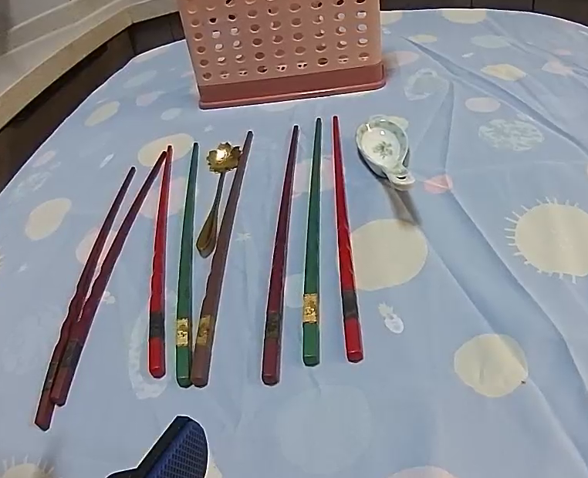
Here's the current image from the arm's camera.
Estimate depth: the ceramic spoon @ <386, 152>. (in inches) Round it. 13 in
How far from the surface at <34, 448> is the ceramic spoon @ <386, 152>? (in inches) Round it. 12 in
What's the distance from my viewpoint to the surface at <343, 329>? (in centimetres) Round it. 23 cm
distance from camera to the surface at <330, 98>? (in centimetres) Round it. 43 cm
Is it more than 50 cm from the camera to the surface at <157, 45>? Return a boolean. True
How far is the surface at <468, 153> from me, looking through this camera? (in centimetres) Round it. 32 cm
